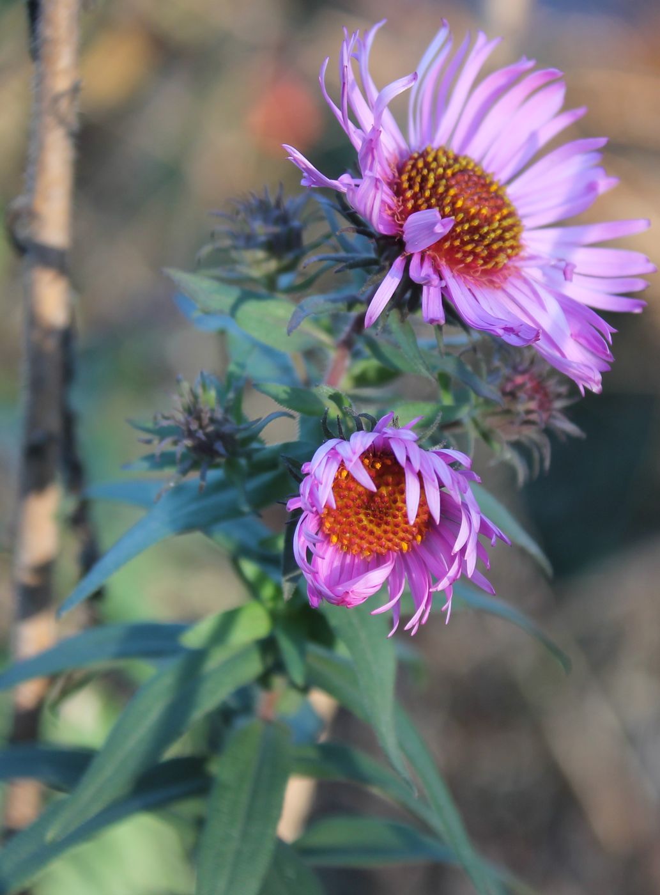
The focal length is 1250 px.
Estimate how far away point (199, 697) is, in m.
0.119
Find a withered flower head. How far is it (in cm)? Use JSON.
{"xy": [203, 428], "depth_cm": 11.4}
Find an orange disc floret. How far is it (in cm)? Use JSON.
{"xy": [463, 204], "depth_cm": 12.0}
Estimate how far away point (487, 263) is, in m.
0.120
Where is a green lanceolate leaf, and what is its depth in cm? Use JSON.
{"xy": [181, 521], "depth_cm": 11.6}
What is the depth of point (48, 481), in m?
0.135
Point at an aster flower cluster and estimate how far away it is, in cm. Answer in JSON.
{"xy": [485, 277], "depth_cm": 12.0}
